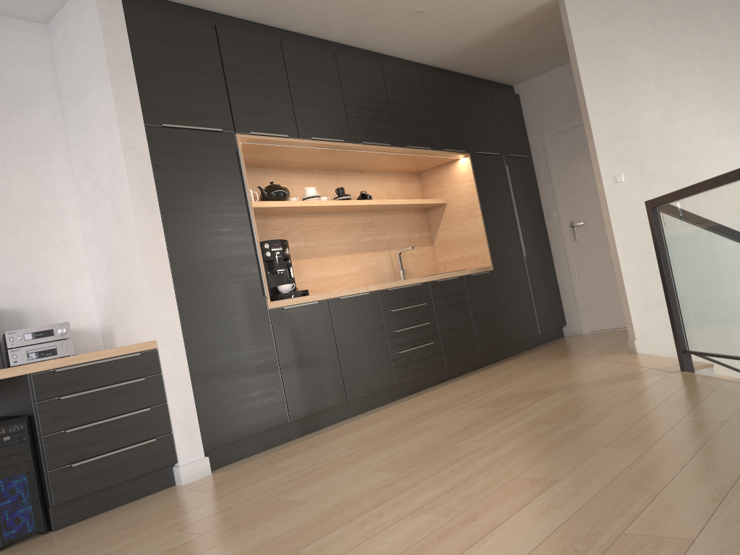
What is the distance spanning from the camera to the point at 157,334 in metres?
3.30

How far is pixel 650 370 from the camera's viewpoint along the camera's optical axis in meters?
3.89

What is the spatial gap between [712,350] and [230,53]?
10.7 feet

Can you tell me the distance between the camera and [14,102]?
3565 mm

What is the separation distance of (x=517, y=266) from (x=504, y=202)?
62 cm

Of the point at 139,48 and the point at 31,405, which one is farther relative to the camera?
the point at 139,48

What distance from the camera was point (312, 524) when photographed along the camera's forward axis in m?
2.26

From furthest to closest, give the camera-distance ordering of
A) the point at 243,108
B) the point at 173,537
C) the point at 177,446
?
1. the point at 243,108
2. the point at 177,446
3. the point at 173,537

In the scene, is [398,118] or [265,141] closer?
[265,141]

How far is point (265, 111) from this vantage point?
4113 millimetres

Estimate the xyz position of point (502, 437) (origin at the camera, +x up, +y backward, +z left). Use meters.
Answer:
(-0.74, -2.96, -0.61)

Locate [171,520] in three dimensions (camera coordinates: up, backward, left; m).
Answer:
(-1.00, -2.65, 0.82)

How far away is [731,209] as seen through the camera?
3000mm

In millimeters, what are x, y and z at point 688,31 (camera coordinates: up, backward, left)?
(1833, -4774, -2371)

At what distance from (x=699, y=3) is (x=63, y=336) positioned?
16.0 ft

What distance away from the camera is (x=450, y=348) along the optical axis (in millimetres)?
5127

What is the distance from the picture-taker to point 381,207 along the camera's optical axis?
18.1 ft

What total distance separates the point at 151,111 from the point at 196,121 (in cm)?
28

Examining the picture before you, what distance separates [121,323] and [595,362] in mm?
3197

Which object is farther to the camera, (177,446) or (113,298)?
(113,298)

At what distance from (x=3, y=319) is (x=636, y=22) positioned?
15.3 ft

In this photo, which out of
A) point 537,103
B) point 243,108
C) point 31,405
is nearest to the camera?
point 31,405

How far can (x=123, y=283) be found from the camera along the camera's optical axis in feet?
11.4
